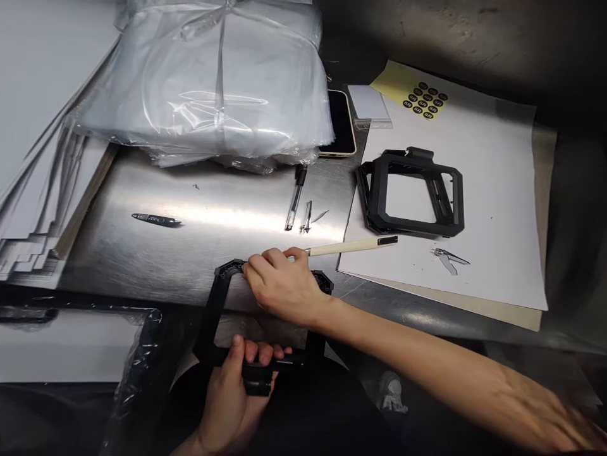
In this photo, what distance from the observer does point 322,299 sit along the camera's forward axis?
0.709 ft

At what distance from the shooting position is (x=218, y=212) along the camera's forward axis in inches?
9.52

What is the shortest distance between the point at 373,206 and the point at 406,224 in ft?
0.18

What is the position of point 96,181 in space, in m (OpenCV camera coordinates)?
(-0.233, -0.070, 0.184)

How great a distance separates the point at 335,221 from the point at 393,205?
8.41 inches

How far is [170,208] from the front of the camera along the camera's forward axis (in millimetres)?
222

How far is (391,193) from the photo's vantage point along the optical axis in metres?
0.48

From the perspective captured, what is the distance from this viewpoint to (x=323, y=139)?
0.24m

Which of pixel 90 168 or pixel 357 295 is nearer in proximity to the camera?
pixel 90 168

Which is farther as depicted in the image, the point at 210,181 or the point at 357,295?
the point at 357,295

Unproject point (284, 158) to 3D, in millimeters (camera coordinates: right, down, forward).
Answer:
(-24, -112, 242)

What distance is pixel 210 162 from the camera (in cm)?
24.9

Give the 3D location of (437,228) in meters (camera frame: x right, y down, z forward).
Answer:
(0.175, 0.000, 0.309)

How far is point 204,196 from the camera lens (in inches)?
9.44

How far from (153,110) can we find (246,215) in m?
0.17

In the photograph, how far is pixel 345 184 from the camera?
12.10 inches

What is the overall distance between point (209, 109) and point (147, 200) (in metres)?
0.15

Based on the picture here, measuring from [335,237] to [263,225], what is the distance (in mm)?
101

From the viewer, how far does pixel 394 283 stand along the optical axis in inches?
11.93

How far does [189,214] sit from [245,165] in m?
0.11
